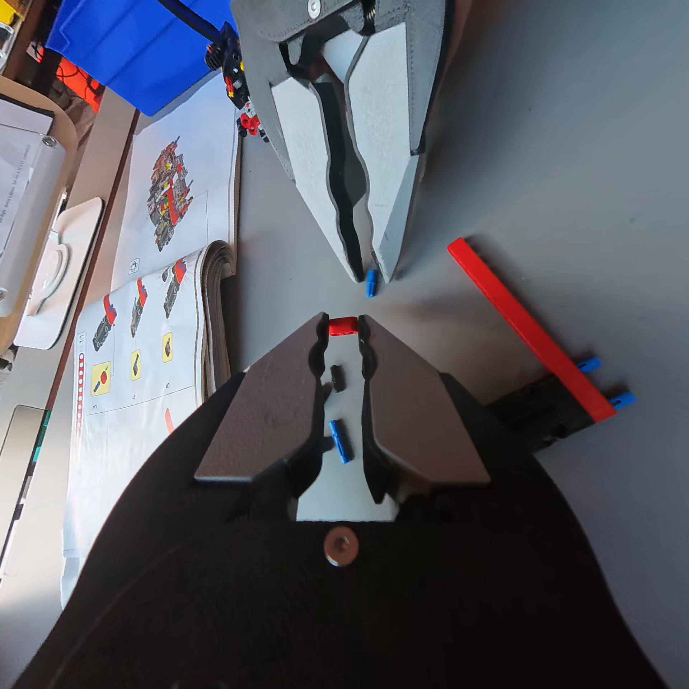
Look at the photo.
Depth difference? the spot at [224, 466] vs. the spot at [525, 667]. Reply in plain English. My estimate is 2.8 centimeters.
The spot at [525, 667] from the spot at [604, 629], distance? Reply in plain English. roughly 1.7 centimeters
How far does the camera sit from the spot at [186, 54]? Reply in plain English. The camera is 32.8 centimeters from the spot at [186, 54].
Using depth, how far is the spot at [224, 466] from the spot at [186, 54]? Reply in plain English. The distance is about 46.8 centimeters.
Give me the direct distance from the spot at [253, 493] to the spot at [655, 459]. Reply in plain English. Approximately 14.1 centimeters.
